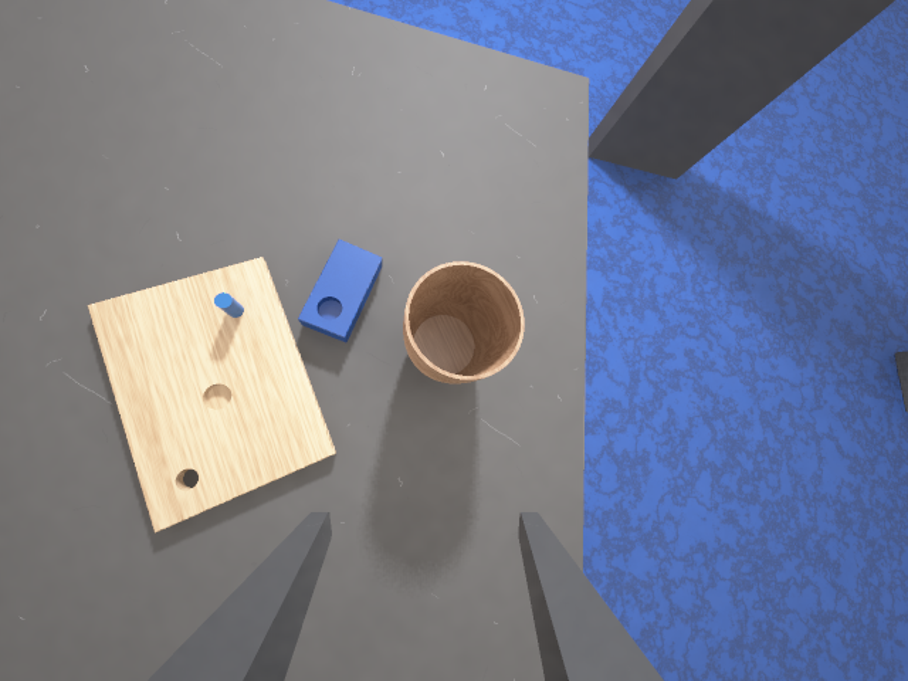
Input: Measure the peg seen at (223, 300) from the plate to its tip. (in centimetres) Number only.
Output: 2.0
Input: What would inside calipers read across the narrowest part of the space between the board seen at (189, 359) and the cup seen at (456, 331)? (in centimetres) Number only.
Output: 6.5
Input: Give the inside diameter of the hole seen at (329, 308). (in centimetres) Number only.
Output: 1.6
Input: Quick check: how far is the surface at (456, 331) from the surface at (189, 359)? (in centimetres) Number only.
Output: 16.6
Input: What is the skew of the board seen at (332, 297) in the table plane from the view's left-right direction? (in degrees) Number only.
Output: 70
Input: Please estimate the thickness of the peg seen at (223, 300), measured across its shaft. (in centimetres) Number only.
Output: 1.0
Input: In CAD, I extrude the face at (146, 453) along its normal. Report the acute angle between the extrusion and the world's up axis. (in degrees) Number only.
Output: 0
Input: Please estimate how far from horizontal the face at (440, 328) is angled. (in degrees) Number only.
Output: 0
